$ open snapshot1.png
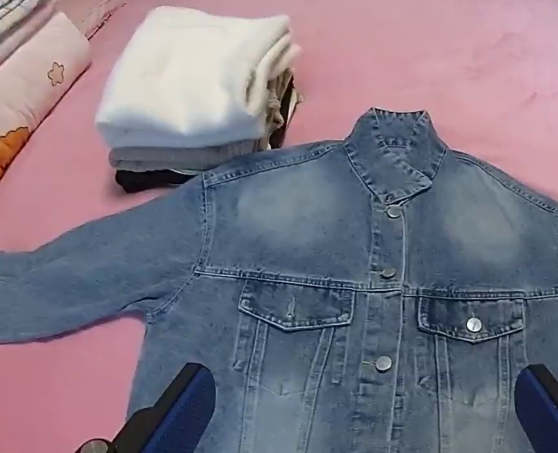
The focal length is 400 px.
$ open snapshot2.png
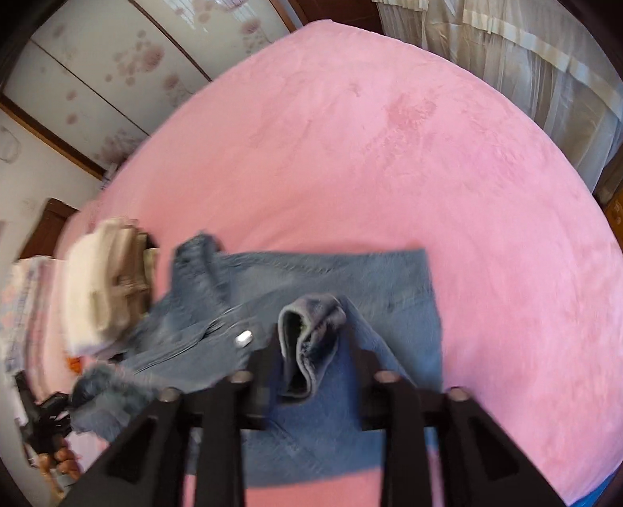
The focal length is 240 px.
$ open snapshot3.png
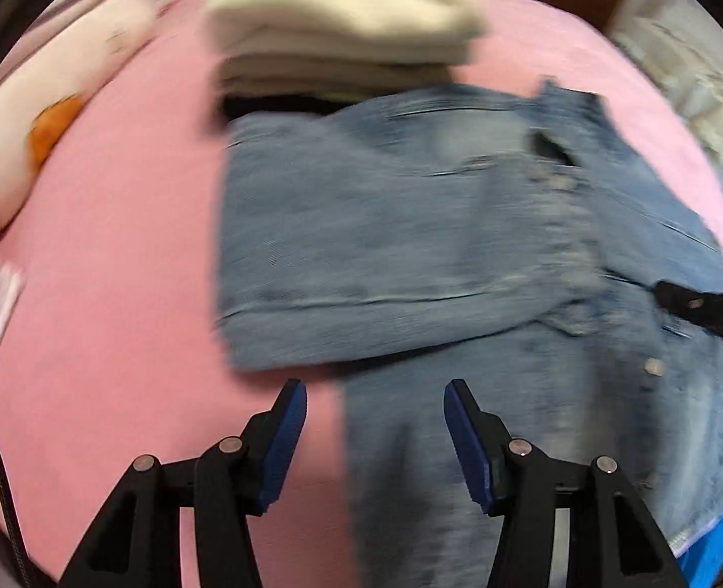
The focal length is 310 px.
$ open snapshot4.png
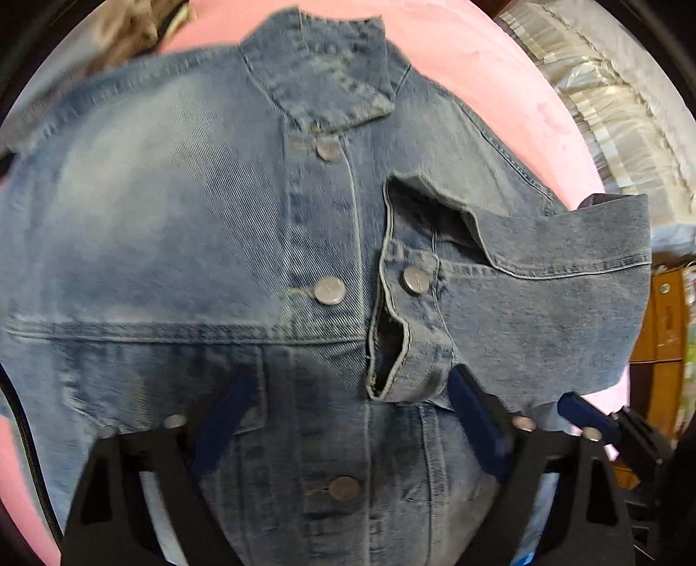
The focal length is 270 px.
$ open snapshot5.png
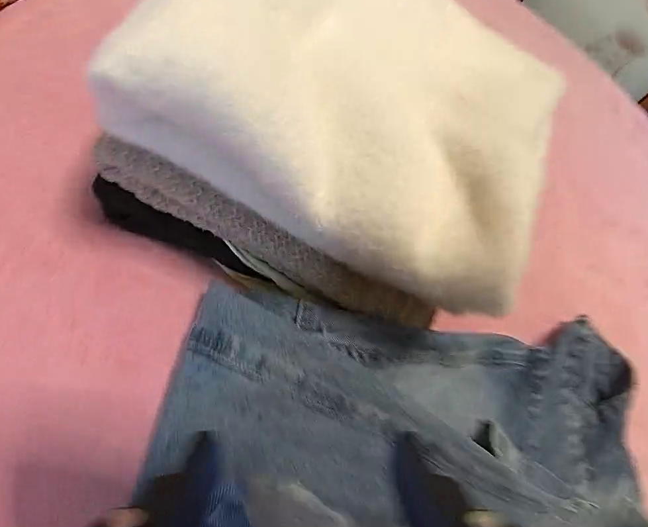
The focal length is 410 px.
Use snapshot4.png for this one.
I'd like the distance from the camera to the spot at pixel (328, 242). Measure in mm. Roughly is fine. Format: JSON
{"answer_mm": 145}
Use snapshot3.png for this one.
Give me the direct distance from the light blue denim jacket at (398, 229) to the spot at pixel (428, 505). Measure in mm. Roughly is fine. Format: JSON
{"answer_mm": 151}
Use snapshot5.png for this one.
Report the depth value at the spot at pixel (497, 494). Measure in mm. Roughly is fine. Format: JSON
{"answer_mm": 228}
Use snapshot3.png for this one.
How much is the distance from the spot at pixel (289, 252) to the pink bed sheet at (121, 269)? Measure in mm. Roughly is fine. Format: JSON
{"answer_mm": 140}
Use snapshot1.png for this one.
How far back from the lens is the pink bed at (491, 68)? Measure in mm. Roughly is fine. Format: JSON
{"answer_mm": 676}
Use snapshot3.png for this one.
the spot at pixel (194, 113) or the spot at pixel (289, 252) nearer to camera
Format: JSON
{"answer": "spot at pixel (289, 252)"}
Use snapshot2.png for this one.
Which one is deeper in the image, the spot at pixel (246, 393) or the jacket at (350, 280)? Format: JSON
{"answer": "jacket at (350, 280)"}
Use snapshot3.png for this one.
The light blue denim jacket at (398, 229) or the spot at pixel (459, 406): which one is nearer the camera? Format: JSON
{"answer": "spot at pixel (459, 406)"}
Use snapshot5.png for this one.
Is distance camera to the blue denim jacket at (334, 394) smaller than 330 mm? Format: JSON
{"answer": true}
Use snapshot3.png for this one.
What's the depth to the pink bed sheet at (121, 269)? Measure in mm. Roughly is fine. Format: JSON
{"answer_mm": 178}
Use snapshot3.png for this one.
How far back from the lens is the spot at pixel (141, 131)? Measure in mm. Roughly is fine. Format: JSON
{"answer_mm": 235}
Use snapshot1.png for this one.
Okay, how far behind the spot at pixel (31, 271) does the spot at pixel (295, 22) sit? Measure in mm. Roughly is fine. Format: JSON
{"answer_mm": 393}
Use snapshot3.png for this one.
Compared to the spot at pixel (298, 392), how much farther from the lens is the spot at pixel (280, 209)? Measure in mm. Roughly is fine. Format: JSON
{"answer_mm": 68}
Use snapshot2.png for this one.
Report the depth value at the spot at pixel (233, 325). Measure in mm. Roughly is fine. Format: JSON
{"answer_mm": 295}
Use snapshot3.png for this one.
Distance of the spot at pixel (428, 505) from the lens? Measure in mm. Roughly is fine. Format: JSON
{"answer_mm": 124}
